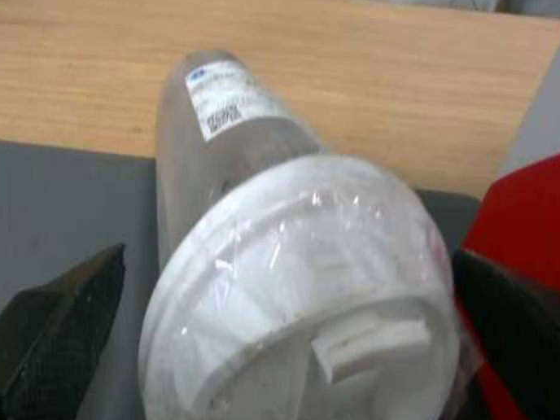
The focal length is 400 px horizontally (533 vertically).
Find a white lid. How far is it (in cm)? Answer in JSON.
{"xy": [299, 349], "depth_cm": 8.3}
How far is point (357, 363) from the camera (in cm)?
8.2
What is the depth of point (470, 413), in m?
0.152
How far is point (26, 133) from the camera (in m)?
0.248
